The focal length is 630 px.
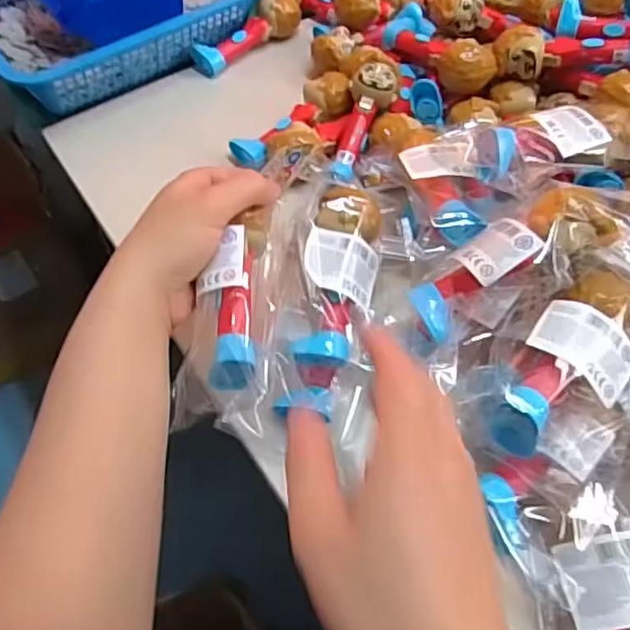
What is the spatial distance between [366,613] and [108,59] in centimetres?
53.2

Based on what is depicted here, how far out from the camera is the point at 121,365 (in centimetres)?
31.9

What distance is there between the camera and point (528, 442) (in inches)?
13.10

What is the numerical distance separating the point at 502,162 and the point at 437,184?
4.8cm

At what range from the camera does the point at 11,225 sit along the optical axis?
1287 mm

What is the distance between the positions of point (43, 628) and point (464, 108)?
46.9cm

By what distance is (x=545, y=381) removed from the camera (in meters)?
0.357

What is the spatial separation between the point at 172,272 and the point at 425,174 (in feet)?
0.670

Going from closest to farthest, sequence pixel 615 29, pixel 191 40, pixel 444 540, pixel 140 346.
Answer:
pixel 444 540 < pixel 140 346 < pixel 615 29 < pixel 191 40

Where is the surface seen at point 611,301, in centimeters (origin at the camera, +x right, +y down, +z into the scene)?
(16.8, -0.9, 36.9)

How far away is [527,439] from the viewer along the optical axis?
332mm

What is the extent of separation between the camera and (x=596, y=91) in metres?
0.509

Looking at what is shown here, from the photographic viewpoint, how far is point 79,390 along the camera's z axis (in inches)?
12.29

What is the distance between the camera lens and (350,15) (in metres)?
0.598

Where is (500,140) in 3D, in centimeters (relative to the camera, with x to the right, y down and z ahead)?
(12.6, -12.0, 42.7)

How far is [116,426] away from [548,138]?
32.8 centimetres

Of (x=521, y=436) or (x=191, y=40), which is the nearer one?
(x=521, y=436)

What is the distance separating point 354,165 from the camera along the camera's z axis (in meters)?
0.531

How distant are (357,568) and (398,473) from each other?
36 millimetres

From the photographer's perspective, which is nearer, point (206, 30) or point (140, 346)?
point (140, 346)

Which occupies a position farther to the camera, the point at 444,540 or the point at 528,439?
the point at 528,439

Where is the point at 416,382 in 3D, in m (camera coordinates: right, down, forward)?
(0.044, 0.028, 0.279)

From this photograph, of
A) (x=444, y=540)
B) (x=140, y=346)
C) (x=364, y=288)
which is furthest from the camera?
(x=364, y=288)
